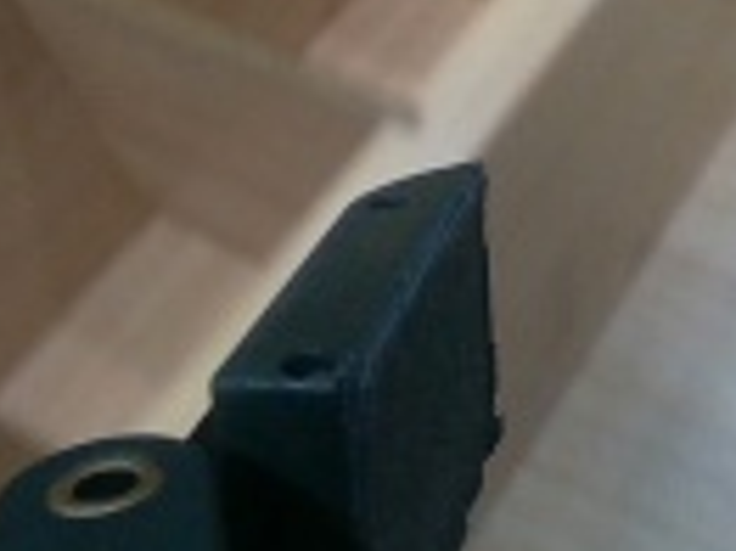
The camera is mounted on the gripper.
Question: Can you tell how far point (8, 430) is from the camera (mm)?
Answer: 222 millimeters.

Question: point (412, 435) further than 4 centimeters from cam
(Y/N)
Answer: Y.

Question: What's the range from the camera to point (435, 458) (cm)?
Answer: 8.6 centimeters.

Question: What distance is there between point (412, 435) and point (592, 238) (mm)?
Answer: 110 millimeters.

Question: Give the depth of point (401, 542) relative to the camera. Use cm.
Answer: 7.9 centimeters.

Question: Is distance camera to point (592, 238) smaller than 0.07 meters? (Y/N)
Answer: N.

